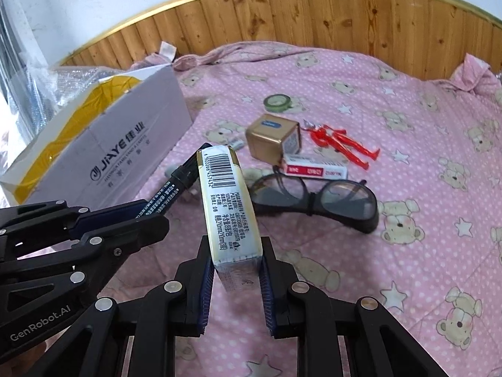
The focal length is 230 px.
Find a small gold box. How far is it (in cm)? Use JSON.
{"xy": [272, 137], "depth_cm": 25.5}
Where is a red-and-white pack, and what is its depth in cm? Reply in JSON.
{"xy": [297, 166], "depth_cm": 22.9}
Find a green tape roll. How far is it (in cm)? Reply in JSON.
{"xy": [276, 103], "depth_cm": 37.7}
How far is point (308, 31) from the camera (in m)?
0.42
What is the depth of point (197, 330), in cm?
6.6
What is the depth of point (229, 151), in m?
0.14
